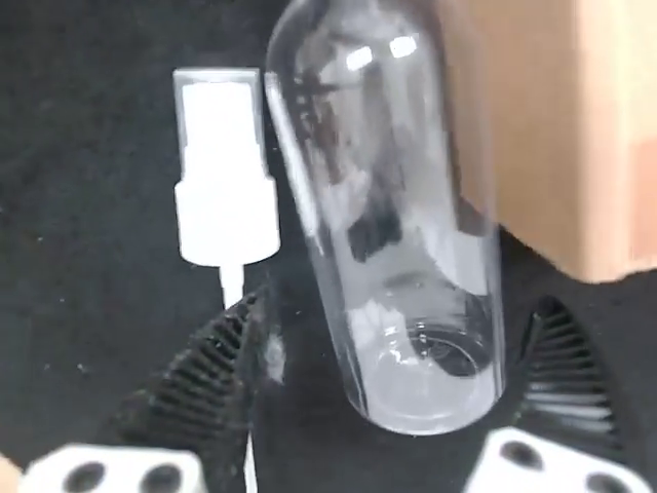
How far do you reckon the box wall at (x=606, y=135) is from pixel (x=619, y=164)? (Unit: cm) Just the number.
0.6

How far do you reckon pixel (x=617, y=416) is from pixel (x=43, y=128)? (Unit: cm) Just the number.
13.6

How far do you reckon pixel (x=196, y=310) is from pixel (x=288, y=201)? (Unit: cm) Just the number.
4.3

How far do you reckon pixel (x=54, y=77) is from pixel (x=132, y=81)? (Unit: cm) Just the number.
1.8

